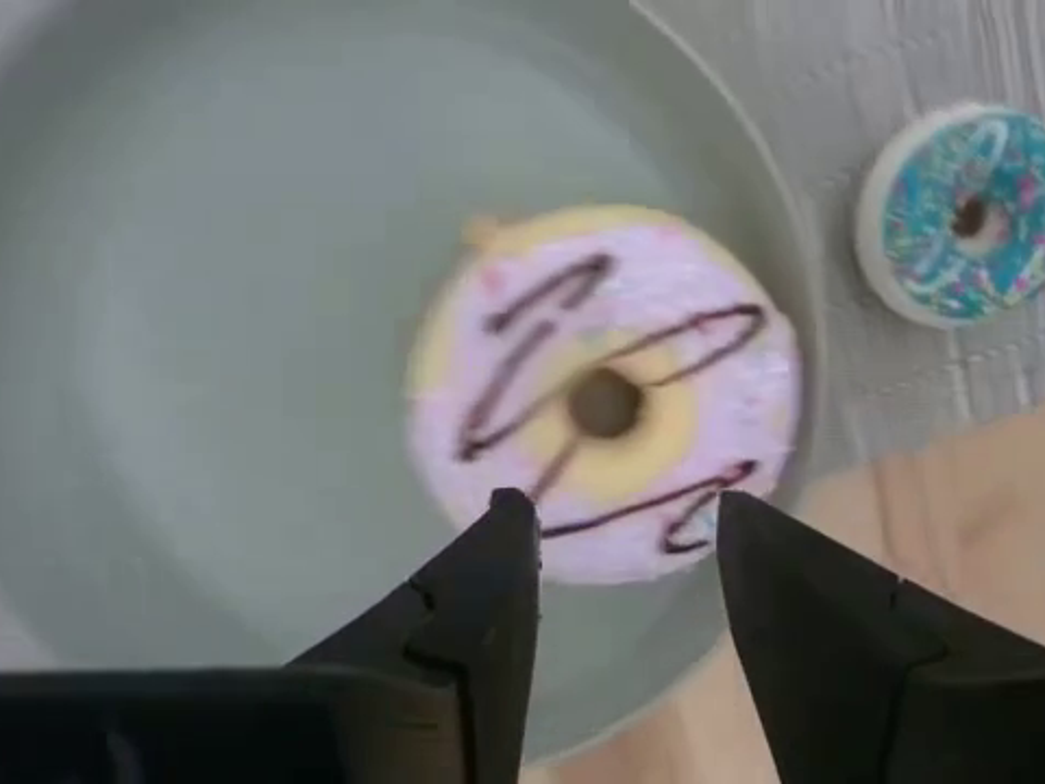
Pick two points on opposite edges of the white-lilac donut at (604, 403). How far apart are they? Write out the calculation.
Physical span ~ 7.9 cm
Opposite edges: (439, 299), (772, 488)
Span in the image = sqrt((772 - 439)**2 + (488 - 299)**2) = 383 px
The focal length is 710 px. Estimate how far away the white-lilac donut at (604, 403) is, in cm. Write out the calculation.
Distance = focal length * physical span / span in the image = 710 * 7.9 / 383 = 14.6 cm
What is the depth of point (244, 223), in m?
0.16
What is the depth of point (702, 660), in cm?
16.9
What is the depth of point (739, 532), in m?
0.10
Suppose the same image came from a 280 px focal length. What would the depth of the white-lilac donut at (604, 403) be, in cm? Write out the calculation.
Distance = focal length * physical span / span in the image = 280 * 7.9 / 383 = 5.8 cm
